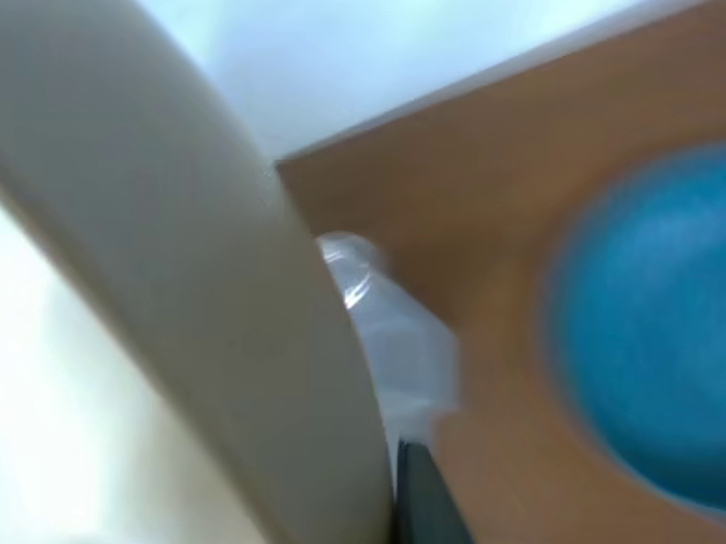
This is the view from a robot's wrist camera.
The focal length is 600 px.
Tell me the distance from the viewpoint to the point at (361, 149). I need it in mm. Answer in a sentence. That's 606 mm.
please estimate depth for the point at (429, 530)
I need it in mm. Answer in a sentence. I'd say 69 mm.
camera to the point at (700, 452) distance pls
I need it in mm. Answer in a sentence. It's roughly 341 mm from the lens.
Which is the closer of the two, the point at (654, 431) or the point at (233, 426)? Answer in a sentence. The point at (233, 426) is the nearer one.
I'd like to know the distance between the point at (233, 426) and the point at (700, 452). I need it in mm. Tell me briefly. ~359 mm
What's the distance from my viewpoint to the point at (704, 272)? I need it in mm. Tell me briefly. About 373 mm.
